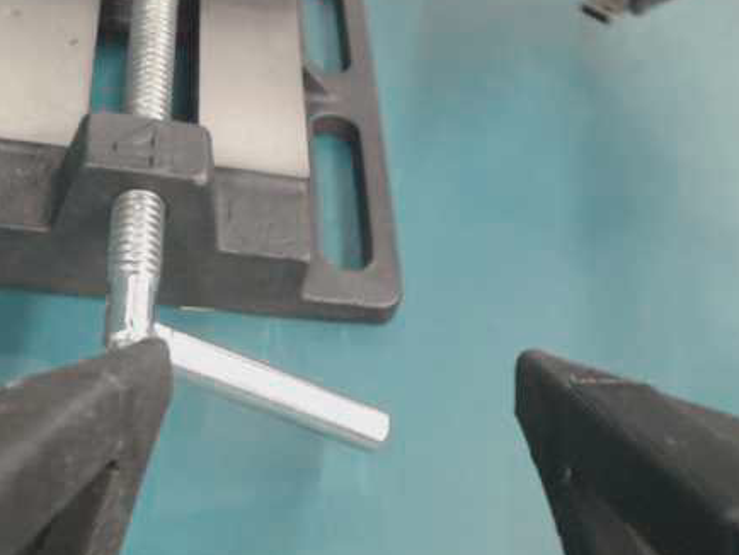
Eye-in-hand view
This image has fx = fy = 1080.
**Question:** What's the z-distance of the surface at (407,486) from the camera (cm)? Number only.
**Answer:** 29.1

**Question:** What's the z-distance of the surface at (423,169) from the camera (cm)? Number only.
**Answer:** 37.2

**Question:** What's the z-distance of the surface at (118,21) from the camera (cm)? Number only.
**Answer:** 35.7

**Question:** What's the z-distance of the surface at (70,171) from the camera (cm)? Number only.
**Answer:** 27.2

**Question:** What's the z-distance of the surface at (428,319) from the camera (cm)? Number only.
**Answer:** 32.9

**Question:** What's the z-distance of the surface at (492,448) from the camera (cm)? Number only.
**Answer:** 30.6

